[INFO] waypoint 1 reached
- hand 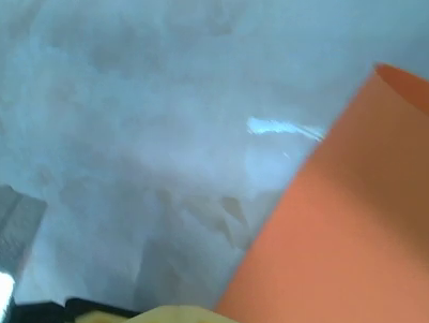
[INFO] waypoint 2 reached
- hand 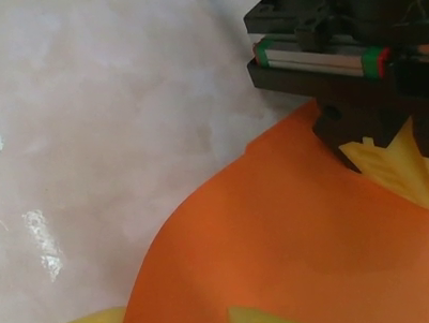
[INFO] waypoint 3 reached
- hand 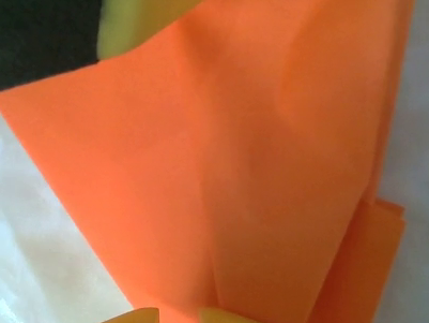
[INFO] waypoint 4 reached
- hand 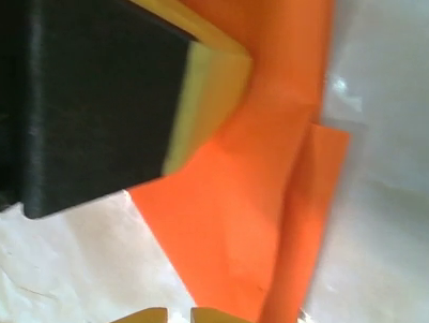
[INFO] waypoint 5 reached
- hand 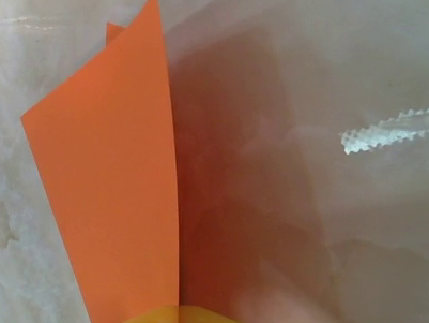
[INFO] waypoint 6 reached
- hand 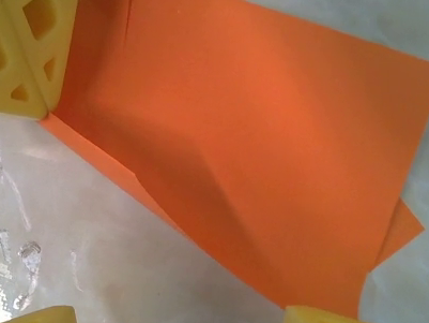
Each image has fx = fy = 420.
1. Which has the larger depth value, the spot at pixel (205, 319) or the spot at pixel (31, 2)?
spot at pixel (205, 319)
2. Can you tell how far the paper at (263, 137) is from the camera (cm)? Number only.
14.3
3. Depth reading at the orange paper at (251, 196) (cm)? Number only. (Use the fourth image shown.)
13.5
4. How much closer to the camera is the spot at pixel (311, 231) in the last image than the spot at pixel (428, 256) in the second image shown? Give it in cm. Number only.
2.1
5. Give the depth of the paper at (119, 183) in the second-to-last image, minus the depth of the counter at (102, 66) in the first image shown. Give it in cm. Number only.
-7.7
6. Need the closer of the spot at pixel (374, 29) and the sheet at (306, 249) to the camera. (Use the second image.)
spot at pixel (374, 29)
